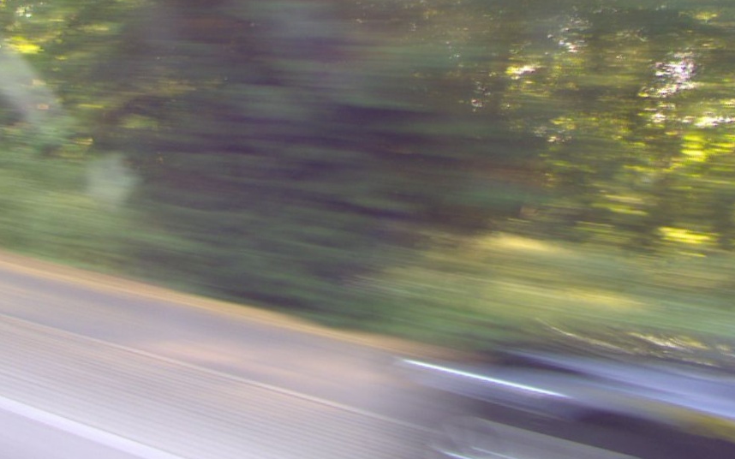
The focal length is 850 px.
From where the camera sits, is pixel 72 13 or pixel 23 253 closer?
pixel 23 253

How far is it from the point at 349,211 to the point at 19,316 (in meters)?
3.86

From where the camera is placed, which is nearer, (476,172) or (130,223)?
(476,172)

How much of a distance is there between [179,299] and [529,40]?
15.5 ft

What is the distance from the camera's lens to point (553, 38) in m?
7.84

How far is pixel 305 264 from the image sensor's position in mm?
9792

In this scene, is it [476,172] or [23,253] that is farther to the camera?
[23,253]

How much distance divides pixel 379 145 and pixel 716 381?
235 inches

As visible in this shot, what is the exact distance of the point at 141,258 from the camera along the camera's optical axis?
35.5ft

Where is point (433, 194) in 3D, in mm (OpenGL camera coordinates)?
(730, 394, -10141)

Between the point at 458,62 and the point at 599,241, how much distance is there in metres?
14.5

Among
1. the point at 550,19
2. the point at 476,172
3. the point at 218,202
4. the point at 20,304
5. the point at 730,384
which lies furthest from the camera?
the point at 218,202

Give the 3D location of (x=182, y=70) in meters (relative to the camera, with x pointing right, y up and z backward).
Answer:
(-2.06, 1.71, -9.21)

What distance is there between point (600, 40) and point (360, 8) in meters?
2.27

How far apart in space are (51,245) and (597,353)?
881 cm

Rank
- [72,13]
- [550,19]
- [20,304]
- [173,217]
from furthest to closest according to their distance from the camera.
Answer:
[72,13], [173,217], [20,304], [550,19]

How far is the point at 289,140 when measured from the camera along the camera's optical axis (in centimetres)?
929

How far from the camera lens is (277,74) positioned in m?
8.98

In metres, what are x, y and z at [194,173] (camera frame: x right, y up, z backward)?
(-2.33, 0.72, -11.16)

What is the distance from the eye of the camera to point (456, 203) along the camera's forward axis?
9.00 meters

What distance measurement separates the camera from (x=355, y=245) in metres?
9.73

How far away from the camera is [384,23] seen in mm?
9349

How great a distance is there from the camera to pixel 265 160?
31.8 ft
